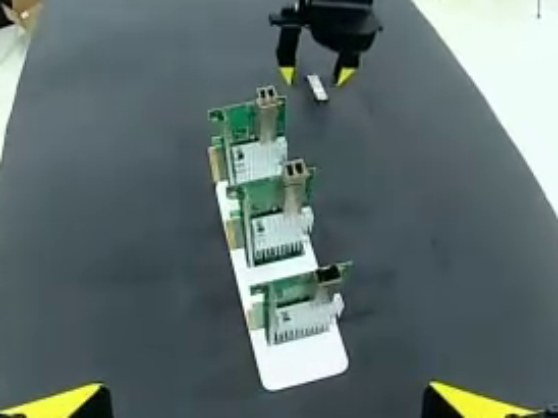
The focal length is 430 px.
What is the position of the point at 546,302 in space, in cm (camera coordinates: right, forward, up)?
(29.2, 39.6, -9.7)

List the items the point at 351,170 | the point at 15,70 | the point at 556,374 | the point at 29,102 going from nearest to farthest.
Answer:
the point at 556,374 < the point at 351,170 < the point at 29,102 < the point at 15,70

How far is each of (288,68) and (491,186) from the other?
288mm

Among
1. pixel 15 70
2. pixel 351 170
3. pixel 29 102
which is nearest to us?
pixel 351 170

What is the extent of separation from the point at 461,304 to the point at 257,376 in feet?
0.698

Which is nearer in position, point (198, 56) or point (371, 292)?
point (371, 292)

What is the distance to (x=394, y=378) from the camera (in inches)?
14.25

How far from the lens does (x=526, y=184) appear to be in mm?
477

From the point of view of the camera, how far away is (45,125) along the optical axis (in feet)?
1.732

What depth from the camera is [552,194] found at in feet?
4.614

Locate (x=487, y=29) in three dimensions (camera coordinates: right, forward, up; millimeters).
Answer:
(1104, 1968, 977)

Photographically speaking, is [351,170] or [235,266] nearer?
[235,266]

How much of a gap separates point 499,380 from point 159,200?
0.402m

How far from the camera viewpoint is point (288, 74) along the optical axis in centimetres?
52.8

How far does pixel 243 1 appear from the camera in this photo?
675 mm

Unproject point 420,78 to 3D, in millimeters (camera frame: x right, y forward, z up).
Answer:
(200, 572, 188)

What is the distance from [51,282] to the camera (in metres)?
0.407

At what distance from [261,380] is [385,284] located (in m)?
0.152

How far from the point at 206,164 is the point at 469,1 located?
7.653ft

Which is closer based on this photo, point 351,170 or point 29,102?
point 351,170

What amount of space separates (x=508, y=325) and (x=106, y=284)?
41.2cm

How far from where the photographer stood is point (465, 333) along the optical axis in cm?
38.2

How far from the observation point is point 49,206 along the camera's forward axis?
457mm
